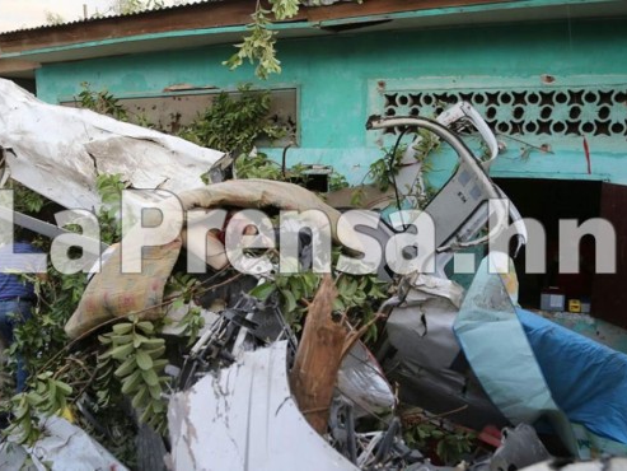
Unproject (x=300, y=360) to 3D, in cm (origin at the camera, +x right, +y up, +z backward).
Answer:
(-6, -56, -289)

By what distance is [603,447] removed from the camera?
3493 mm

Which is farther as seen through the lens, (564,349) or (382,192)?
(382,192)

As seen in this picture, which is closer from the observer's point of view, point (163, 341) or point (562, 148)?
point (163, 341)

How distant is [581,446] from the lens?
3.56m

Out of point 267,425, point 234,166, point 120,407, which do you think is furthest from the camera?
point 234,166

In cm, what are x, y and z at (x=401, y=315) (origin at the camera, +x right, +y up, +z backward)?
(52, -47, -383)

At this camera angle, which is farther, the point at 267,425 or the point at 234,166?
the point at 234,166

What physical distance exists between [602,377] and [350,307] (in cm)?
138

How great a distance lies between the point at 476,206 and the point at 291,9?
7.38ft

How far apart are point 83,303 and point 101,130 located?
2.18 m

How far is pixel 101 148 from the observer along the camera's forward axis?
5114 mm

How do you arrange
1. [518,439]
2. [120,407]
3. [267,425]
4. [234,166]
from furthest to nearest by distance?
1. [234,166]
2. [120,407]
3. [518,439]
4. [267,425]

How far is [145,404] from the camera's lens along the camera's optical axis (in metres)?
3.17

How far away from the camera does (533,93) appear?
5.23 metres

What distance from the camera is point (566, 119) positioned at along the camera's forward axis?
5.11 meters

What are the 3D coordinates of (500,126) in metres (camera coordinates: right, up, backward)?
(1.55, 0.90, -5.38)

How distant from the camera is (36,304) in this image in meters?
5.21

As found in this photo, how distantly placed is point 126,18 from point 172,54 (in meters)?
0.71

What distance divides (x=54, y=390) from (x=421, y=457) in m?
1.79

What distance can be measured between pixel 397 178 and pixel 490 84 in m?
1.08

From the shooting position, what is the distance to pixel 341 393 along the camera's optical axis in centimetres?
320

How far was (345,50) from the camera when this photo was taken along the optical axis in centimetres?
598
